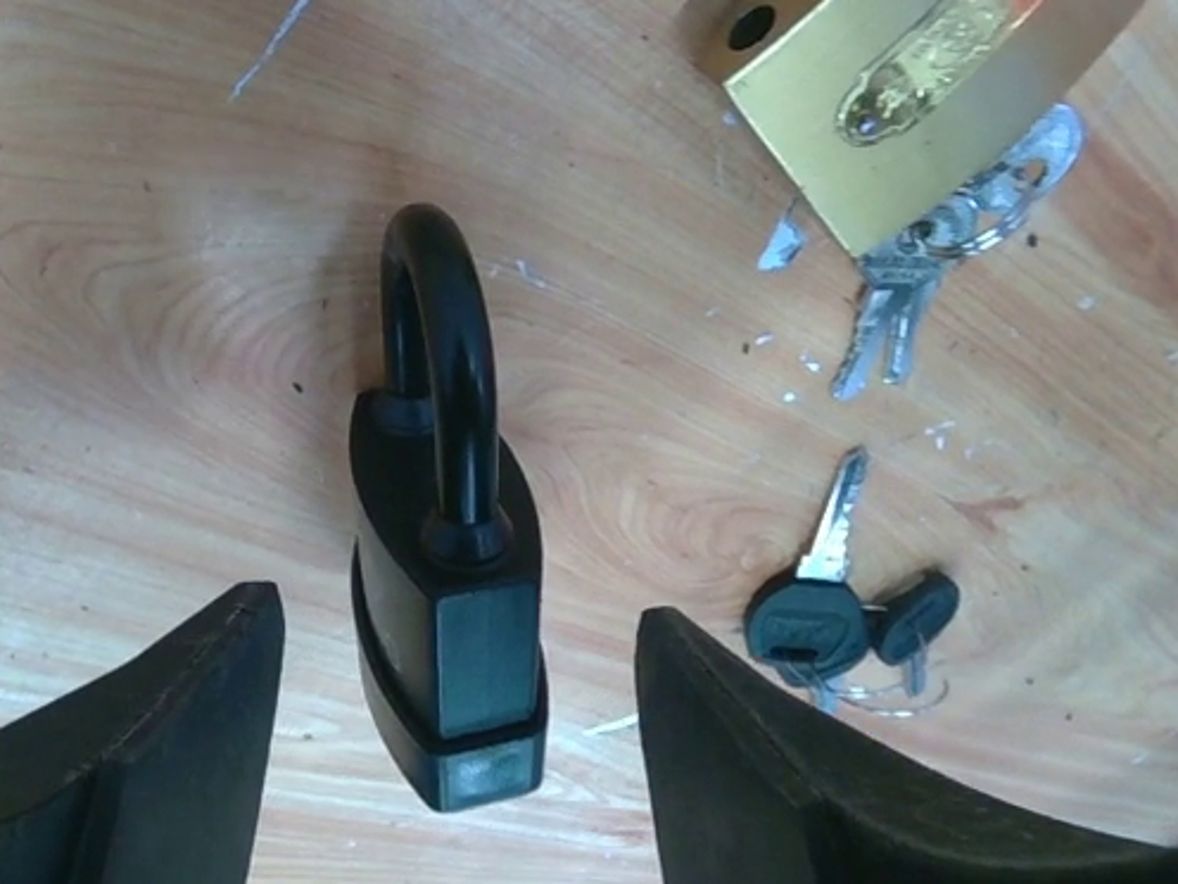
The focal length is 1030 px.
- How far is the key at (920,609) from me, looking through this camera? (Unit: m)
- 0.260 m.
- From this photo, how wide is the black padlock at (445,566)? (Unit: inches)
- 1.0 in.
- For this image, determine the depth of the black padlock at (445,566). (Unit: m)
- 0.140 m.
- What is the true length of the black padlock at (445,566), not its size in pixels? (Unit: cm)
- 9.1 cm.
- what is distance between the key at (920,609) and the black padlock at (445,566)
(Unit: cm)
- 17.0 cm.
